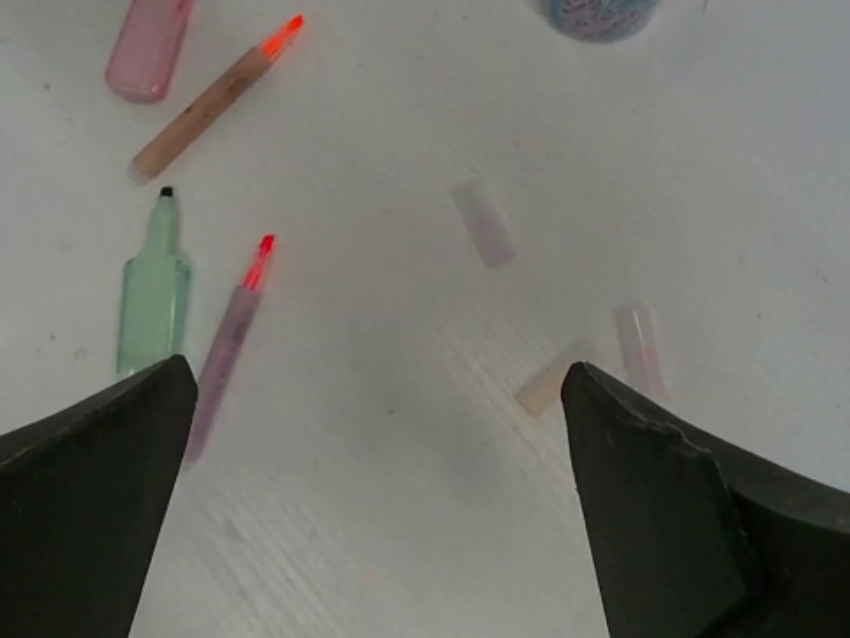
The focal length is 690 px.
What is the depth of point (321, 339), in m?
0.302
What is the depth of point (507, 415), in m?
0.297
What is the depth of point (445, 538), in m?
0.290
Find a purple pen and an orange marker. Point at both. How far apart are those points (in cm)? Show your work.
Purple pen: at (216, 376), depth: about 29.4 cm
Orange marker: at (191, 122), depth: about 30.7 cm
Offset across the image: about 11.3 cm
Depth offset = 30.7 - 29.4 = 1.3 cm
Total distance = sqrt(offset across the image^2 + depth offset^2) = sqrt(11.3^2 + 1.3^2) = 11.4 cm
